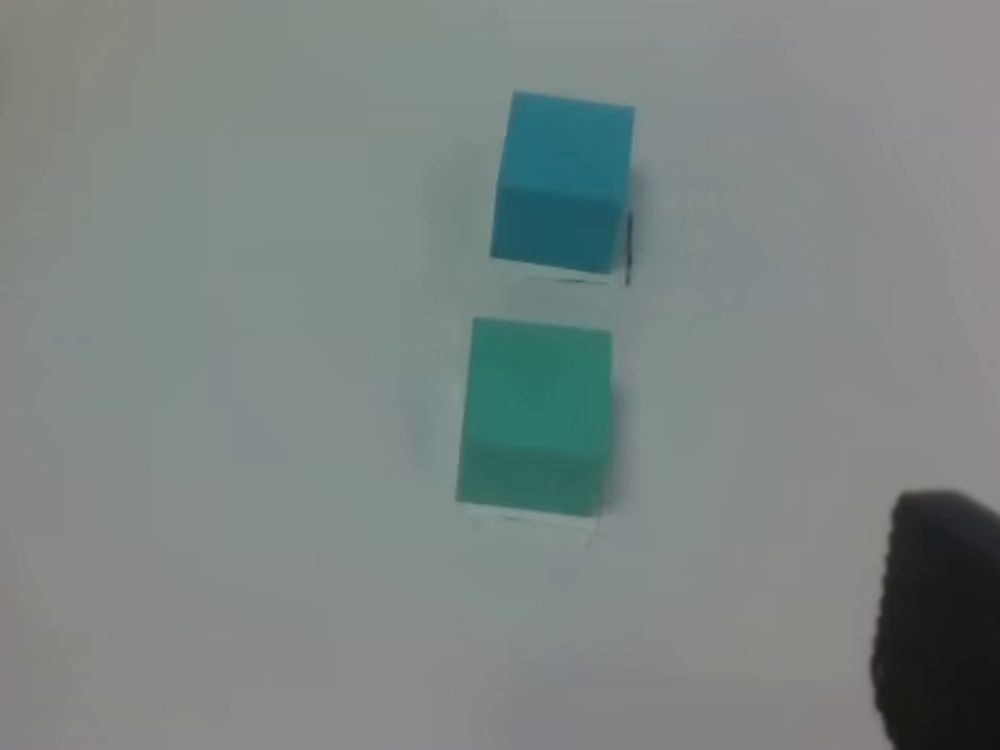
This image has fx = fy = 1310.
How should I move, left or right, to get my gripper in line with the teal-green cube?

Right for the teal-green cube.

